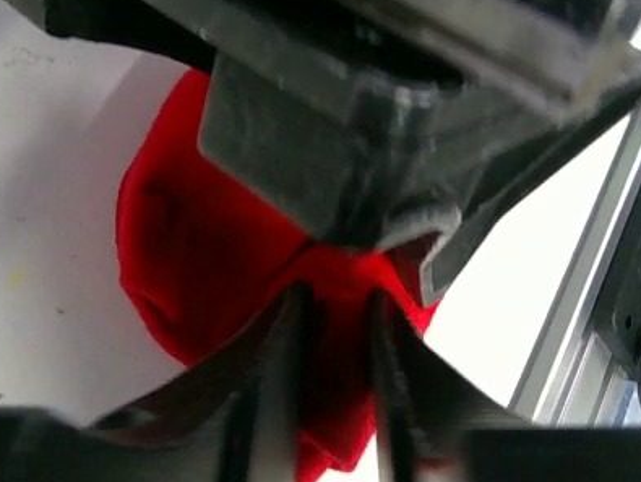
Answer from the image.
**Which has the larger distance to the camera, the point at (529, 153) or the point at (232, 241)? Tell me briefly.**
The point at (232, 241), I'd say.

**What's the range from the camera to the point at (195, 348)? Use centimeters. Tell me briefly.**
It's roughly 14.1 centimetres from the lens.

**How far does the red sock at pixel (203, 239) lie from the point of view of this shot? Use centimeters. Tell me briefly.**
Somewhere near 14.1 centimetres.

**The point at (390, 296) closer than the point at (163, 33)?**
no

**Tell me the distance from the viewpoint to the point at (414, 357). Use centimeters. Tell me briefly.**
Depth: 9.9 centimetres.

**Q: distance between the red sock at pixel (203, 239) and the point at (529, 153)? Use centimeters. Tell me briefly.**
Around 7.1 centimetres.

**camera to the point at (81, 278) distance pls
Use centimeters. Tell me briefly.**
13.9 centimetres, roughly.

